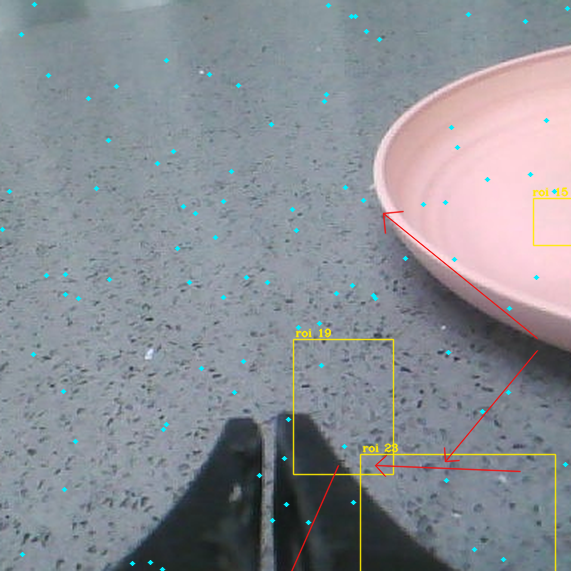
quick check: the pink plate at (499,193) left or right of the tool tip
Confirmed: right.

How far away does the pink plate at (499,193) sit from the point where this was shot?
Close to 10.5 in.

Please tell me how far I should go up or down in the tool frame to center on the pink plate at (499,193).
Target offset 0.5 in up.

